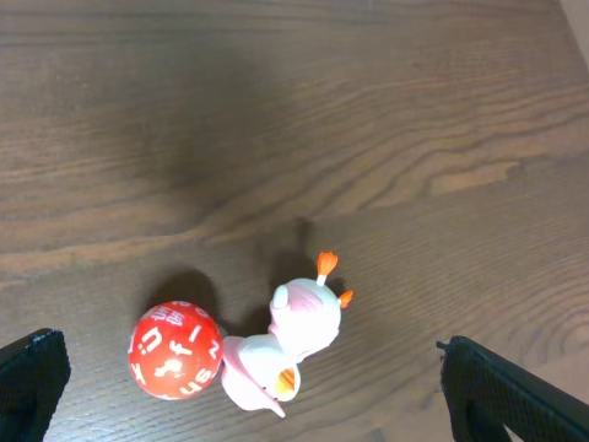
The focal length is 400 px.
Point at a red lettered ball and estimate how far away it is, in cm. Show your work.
Location: (177, 350)
Opposite edges: (175, 301), (175, 399)
Span in the image = 399 - 301 = 98 px
Actual span ~ 6.2 cm
Distance from the camera = focal length * actual span / span in the image = 400 * 6.2 / 98 = 25.3 cm
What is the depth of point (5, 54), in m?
0.327
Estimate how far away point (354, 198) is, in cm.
37.0
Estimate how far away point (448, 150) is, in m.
0.406
